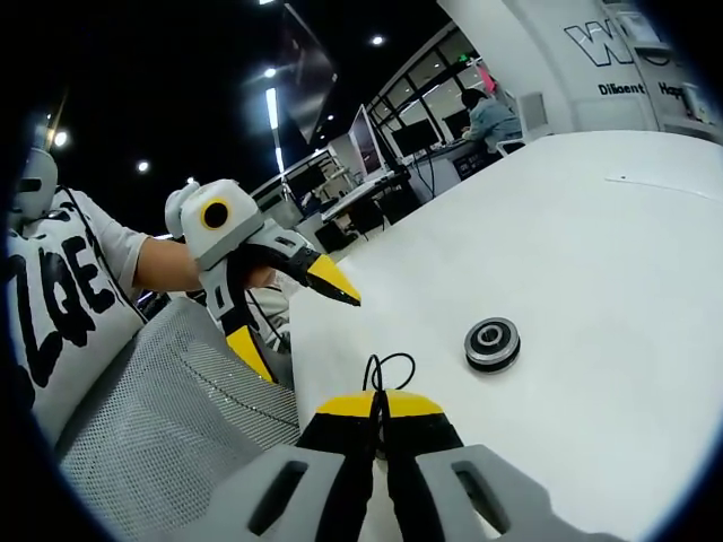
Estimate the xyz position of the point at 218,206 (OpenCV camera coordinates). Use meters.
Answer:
(-0.130, -0.061, 0.165)

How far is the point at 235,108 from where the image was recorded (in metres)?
2.233

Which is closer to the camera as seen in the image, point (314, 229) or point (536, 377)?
point (536, 377)

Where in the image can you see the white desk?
[610, 260]

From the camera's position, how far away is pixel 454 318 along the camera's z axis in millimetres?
220

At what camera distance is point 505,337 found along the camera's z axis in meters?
0.149

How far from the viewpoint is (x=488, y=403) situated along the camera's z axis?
131 mm

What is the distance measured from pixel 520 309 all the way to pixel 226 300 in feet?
0.821

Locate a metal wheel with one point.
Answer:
[491,342]

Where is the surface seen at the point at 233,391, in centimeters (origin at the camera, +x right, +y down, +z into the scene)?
(-16.0, 13.0, 21.9)

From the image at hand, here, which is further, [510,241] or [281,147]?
[281,147]

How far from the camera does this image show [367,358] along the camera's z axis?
239 mm

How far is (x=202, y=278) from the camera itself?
184 millimetres

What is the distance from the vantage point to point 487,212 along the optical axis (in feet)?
1.248

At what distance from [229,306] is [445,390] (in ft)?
0.593

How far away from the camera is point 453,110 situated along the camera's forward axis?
10.051 ft

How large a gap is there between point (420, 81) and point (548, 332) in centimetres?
463.8

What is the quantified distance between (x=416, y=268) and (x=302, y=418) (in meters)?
0.253

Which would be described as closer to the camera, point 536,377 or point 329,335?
point 536,377

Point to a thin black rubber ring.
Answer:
[389, 358]
